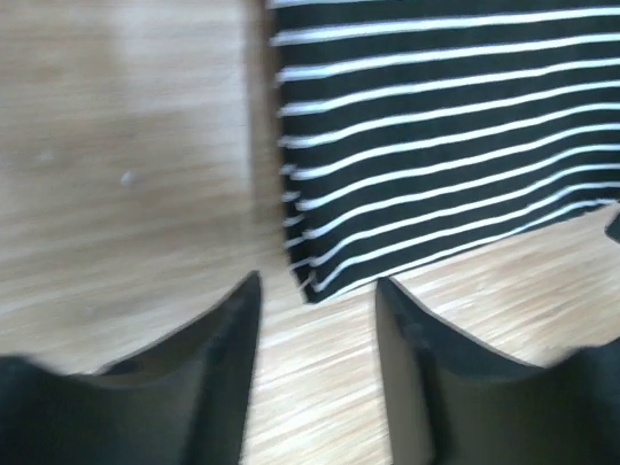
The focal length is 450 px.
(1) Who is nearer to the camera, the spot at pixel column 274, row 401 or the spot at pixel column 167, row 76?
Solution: The spot at pixel column 167, row 76.
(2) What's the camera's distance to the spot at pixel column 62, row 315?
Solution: About 139 millimetres.
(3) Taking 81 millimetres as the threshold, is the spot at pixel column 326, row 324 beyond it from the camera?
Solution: Yes.
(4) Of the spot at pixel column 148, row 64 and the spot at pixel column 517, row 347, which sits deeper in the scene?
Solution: The spot at pixel column 517, row 347.
